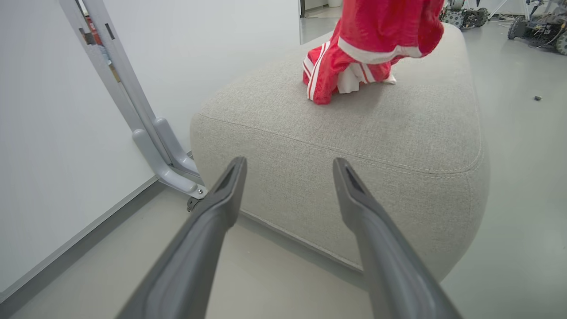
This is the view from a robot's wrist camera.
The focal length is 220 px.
Question: From the camera's point of view, is the seat seen at (355,132) or the spot at pixel (324,17) farther away?
Answer: spot at pixel (324,17)

Question: From where this photo was taken, how far away is the clothing seen at (355,57) (inches)? Digits only.
Answer: 11

Question: Which is further into the scene, the spot at pixel (494,277) or the spot at pixel (339,57)?
Answer: spot at pixel (494,277)

Question: Work out how far the seat seen at (355,132) is from the spot at pixel (324,17). Report lengths in inches. Digits only.
Answer: 178

